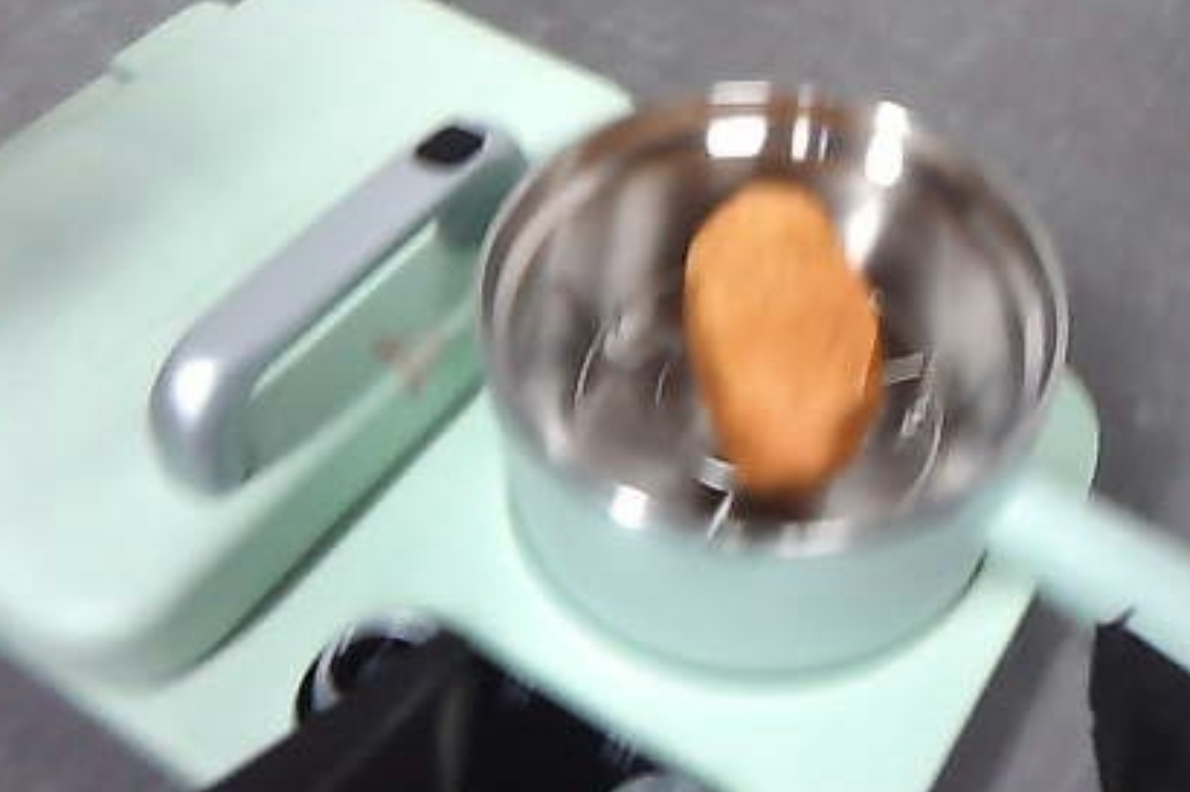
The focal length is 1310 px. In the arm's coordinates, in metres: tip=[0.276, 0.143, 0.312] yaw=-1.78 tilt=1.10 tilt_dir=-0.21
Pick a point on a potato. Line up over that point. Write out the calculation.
Potato: pixel (782, 332)
Spot straight below the gripper: below the image
Gap right in the image ≈ 0.002 m
Gap up in the image ≈ 0.171 m
Image right, in the arm's axes = (cos(yaw), sin(yaw)) = (cos(-1.78), sin(-1.78)) = (-0.208, -0.978)
Image up, in the arm's axes = (-sin(yaw), cos(yaw)) = (0.978, -0.208)
Move = gap right · image right + gap up · image up = 0.002 · (-0.208, -0.978) + 0.171 · (0.978, -0.208) = (0.167, -0.038) m
Target = tip + move = (0.276, 0.143) + (0.167, -0.038) = (0.443, 0.105) m
Length of the move = √(0.167² + (-0.038)²) = 0.171 m
Already lined up (within 0.02 m)? 0.171 ≥ 0.02, so no
